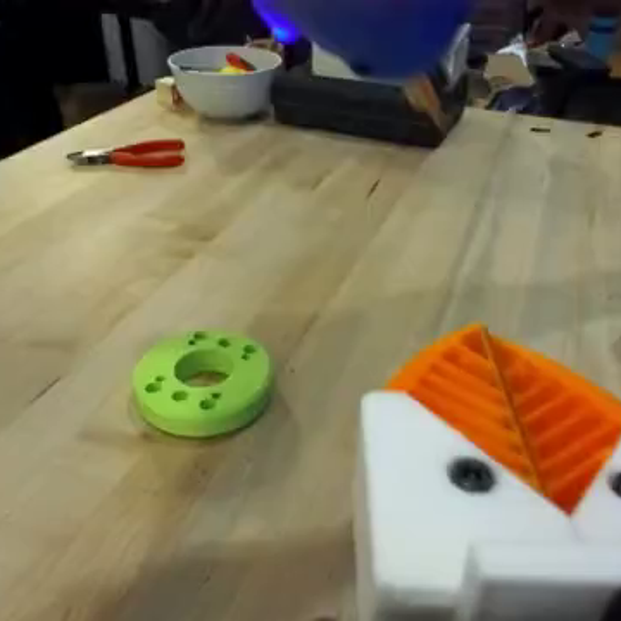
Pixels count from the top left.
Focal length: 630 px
Operator: How broad is the bright green disc? Tell me briefly.
Robot: In reality, the bright green disc is 3.4 inches wide.
Operator: Distance between the white bowl at <226, 95> and the bright green disc at <204, 376> please
Use a full sentence.
Robot: A string stretched from the white bowl at <226, 95> to the bright green disc at <204, 376> would measure 19.9 inches.
Operator: Please report the distance between the lens and the white bowl. Use a full sentence.
Robot: Along the camera's viewing axis, the white bowl is 31.7 inches out.
Operator: What is the depth value of the bright green disc? Use a full sentence.
Robot: The bright green disc has a depth from the camera of 16.5 inches.
